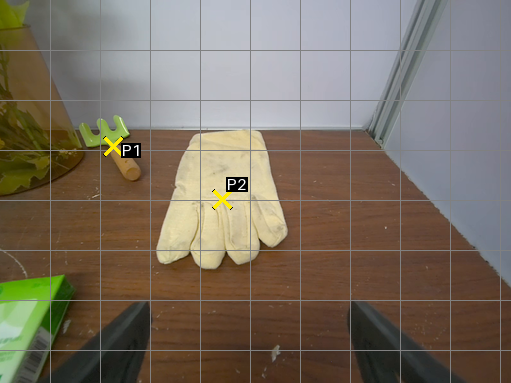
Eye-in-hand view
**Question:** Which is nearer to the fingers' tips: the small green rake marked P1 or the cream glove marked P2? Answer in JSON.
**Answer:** {"estimate": "cream glove"}

